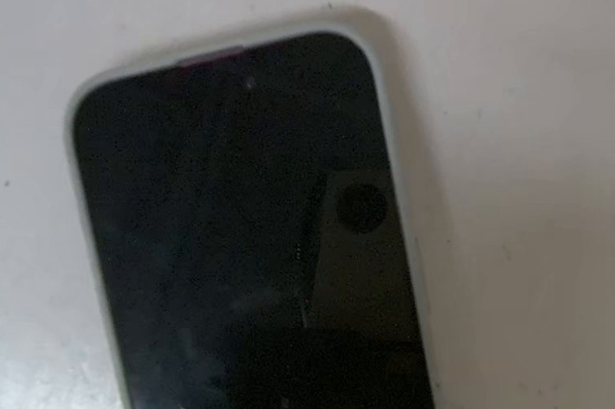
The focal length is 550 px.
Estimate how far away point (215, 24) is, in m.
0.131
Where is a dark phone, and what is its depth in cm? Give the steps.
Location: (231, 149)
Edge pixels: (130, 404), (422, 345)
Apparent span = √((422 - 130)² + (404 - 345)²) = 298 px
Actual span ≈ 7.1 cm
Depth = focal length × actual span / apparent span = 550 × 7.1 / 298 = 13.1 cm
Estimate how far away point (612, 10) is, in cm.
12.9
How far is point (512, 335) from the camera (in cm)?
13.6
